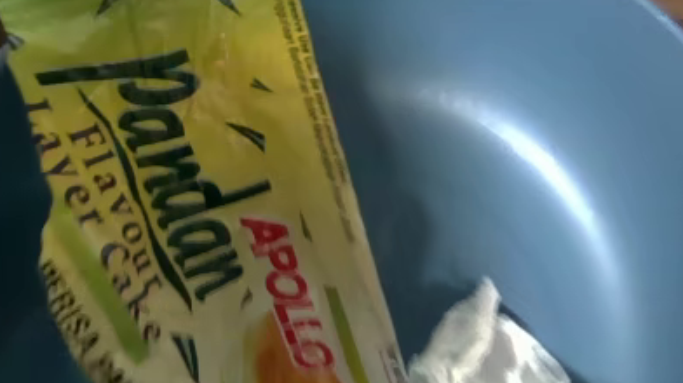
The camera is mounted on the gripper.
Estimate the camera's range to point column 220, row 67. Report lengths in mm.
85 millimetres
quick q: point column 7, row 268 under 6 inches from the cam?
yes
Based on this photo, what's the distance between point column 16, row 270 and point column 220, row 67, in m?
0.057 metres
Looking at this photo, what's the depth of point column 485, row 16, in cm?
13.5 centimetres
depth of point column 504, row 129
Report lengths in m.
0.152 metres
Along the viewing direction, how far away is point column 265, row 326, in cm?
8.8 centimetres
